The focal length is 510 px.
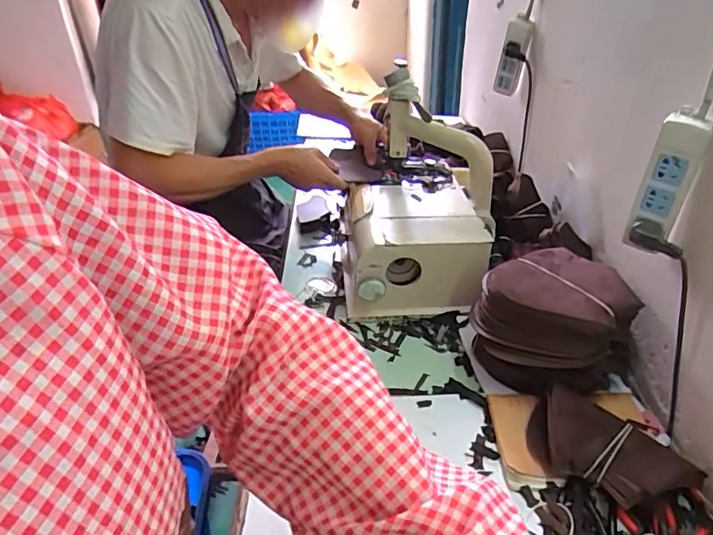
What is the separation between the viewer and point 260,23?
870 millimetres

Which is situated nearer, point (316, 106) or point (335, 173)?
point (335, 173)

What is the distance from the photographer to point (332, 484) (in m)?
0.312

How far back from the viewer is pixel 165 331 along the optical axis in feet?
0.902

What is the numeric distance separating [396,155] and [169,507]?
0.808 meters

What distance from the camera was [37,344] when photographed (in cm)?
21.3

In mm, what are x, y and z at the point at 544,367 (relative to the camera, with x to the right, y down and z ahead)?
(247, 132, 654)

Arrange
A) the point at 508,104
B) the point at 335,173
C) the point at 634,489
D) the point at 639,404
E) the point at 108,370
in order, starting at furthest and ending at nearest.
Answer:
1. the point at 508,104
2. the point at 335,173
3. the point at 639,404
4. the point at 634,489
5. the point at 108,370

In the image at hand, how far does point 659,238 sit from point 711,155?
0.110 metres

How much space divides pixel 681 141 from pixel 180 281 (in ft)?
1.829

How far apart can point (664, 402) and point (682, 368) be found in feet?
0.197

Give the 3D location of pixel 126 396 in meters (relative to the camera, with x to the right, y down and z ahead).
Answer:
(-0.104, 0.059, 0.244)

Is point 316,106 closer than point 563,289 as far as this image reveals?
No

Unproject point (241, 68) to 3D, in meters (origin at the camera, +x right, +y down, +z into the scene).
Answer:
(-0.192, -0.335, 0.888)

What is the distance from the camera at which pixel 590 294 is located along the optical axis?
26.55 inches

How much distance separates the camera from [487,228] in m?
0.852

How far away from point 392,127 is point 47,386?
830mm

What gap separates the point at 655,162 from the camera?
0.592 m

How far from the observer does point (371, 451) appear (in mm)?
302

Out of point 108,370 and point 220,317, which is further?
point 220,317

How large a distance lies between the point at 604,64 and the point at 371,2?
205.2 cm

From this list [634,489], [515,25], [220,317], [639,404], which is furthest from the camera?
[515,25]

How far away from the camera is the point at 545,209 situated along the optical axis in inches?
39.30
